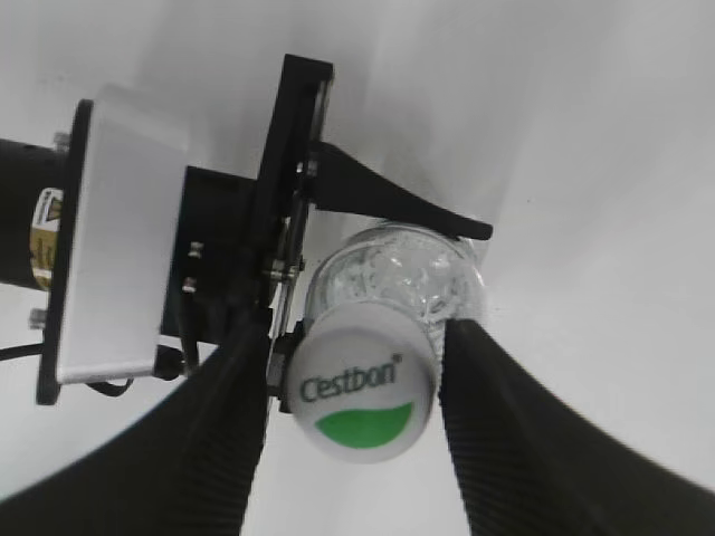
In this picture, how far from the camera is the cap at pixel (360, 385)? Its depth is about 10.9 centimeters.
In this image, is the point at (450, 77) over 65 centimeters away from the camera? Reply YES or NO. NO
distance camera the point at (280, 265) About 18.1 centimeters from the camera.
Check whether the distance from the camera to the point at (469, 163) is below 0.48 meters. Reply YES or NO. YES
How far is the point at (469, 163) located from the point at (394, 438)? I get 18.2 centimeters.
